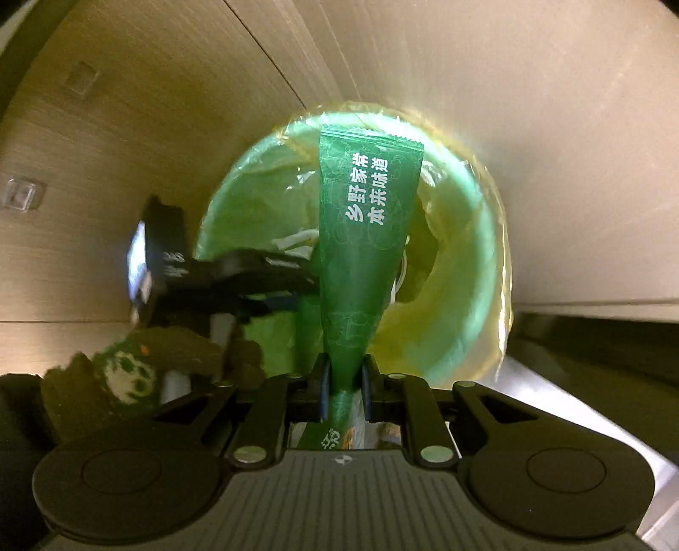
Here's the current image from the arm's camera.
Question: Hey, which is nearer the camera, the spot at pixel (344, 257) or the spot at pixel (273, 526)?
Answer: The spot at pixel (273, 526).

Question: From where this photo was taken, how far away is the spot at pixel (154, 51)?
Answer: Approximately 16.2 centimeters.

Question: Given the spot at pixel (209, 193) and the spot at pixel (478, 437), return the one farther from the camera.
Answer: The spot at pixel (209, 193).

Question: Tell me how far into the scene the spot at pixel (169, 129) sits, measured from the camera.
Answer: Approximately 24.3 centimeters.

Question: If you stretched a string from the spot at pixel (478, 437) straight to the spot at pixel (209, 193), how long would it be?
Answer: Approximately 38.8 centimeters.

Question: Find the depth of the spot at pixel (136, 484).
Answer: Approximately 4.0 centimeters.

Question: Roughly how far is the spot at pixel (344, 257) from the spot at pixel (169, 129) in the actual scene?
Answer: Approximately 26.7 centimeters.

